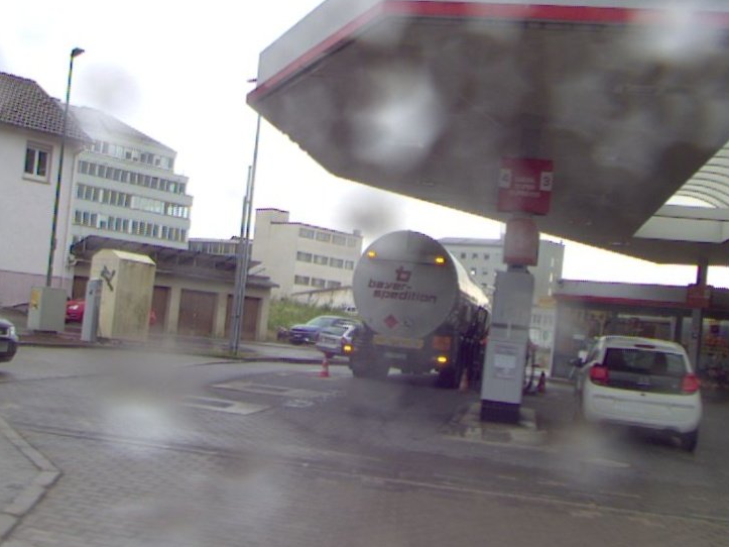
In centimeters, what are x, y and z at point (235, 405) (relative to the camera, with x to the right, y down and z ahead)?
(-180, 176, 1362)

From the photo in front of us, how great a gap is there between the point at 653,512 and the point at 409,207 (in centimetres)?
1406

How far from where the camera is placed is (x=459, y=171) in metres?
21.7

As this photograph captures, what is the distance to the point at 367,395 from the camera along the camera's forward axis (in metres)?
18.0

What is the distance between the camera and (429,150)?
19409mm

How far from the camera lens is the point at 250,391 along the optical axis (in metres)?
16.4

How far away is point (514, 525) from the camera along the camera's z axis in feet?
25.0

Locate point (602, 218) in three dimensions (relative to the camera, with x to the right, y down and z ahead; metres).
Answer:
(6.29, -1.38, 27.11)

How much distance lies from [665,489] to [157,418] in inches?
219

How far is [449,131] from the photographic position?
57.6 feet

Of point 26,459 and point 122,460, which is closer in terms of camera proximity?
point 26,459

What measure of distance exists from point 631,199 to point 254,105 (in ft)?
33.2

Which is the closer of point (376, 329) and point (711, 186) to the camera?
point (376, 329)

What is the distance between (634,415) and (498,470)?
4.19m

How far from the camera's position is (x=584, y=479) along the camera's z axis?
34.7 ft

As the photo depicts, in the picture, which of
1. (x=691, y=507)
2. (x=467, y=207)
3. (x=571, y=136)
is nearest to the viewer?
(x=691, y=507)

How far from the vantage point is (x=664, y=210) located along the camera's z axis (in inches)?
1021

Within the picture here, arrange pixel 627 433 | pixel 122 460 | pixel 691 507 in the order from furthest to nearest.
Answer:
1. pixel 627 433
2. pixel 691 507
3. pixel 122 460

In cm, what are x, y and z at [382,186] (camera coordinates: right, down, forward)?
(42, -207, 2509)

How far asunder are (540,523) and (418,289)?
47.4ft

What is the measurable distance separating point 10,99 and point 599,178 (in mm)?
27653

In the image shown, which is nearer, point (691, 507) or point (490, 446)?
point (691, 507)

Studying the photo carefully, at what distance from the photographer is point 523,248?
51.8 feet
